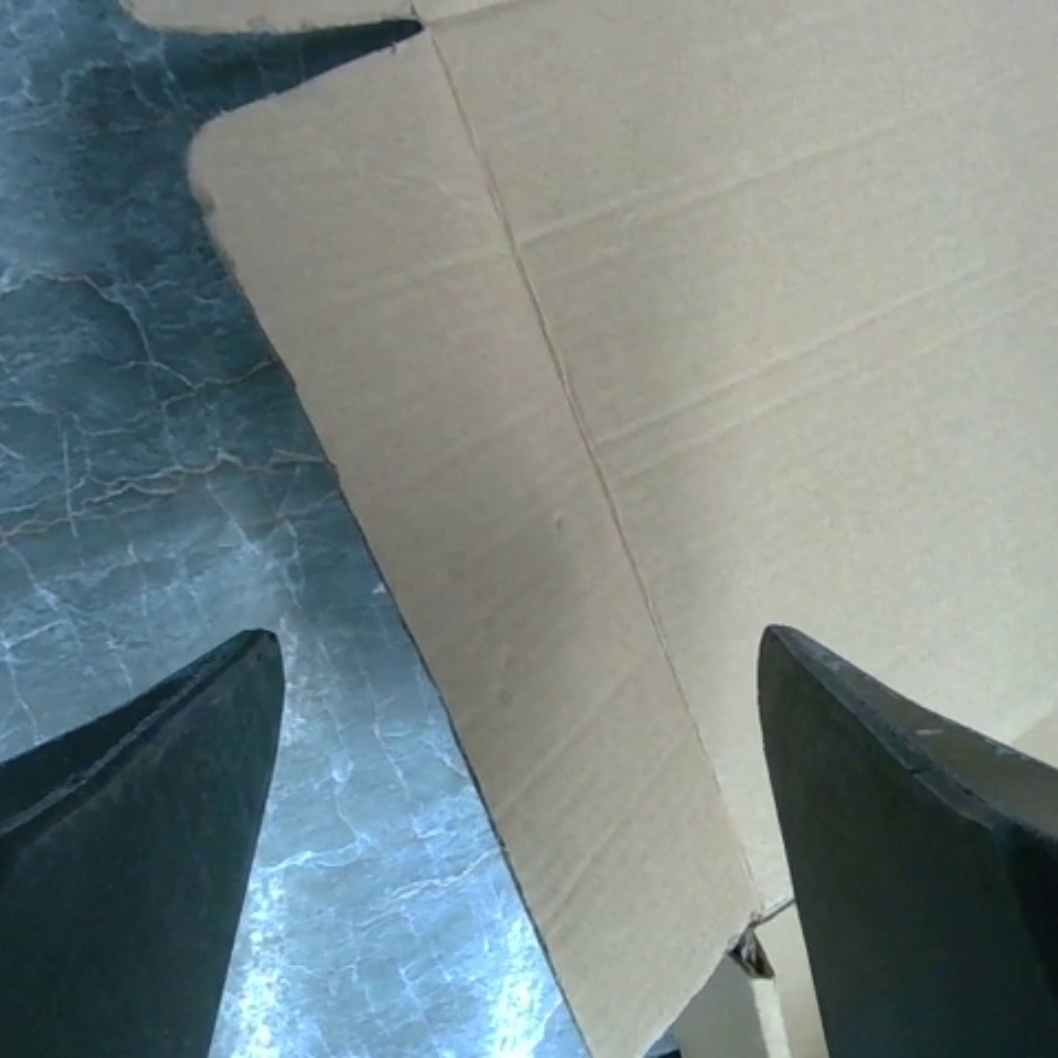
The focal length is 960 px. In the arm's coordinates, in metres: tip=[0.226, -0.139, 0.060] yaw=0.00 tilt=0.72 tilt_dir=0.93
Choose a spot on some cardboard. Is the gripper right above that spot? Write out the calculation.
Cardboard: pixel (847, 320)
Going straight down, the gripper lands at: (516, 650)
Offset right in the picture ≈ 0.070 m
Offset up in the picture ≈ 0.047 m
Picture right, in the arm's axes = (cos(yaw), sin(yaw)) = (cos(0.00), sin(0.00)) = (1.000, 0.000)
Picture up, in the arm's axes = (-sin(yaw), cos(yaw)) = (0.000, 1.000)
Move = offset right × picture right + offset up × picture up = 0.070 × (1.000, 0.000) + 0.047 × (0.000, 1.000) = (0.070, 0.047) m
Target = tip + move = (0.226, -0.139) + (0.070, 0.047) = (0.296, -0.092) m
Length of the move = √(0.070² + 0.047²) = 0.084 m
Lined up (within 0.02 m)? 0.084 ≥ 0.02, so no
